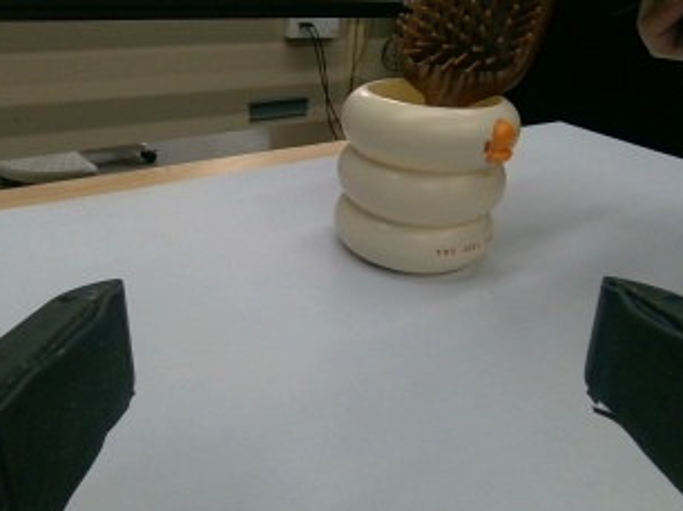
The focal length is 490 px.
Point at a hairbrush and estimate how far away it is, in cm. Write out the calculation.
Pixel: (472, 39)
Edges: (400, 53), (534, 53)
Size in pixels = 534 - 400 = 134 px
Actual size ≈ 7.4 cm
Depth = focal length * actual size / size in pixels = 490 * 7.4 / 134 = 27.1 cm
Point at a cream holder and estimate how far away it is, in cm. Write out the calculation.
Pixel: (422, 172)
Edges: (337, 163), (502, 193)
Size in pixels = sqrt((502 - 337)^2 + (193 - 163)^2) = 168 px
Actual size ≈ 9.7 cm
Depth = focal length * actual size / size in pixels = 490 * 9.7 / 168 = 28.3 cm
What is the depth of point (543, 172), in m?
0.460
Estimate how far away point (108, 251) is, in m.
0.306
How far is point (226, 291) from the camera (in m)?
0.274
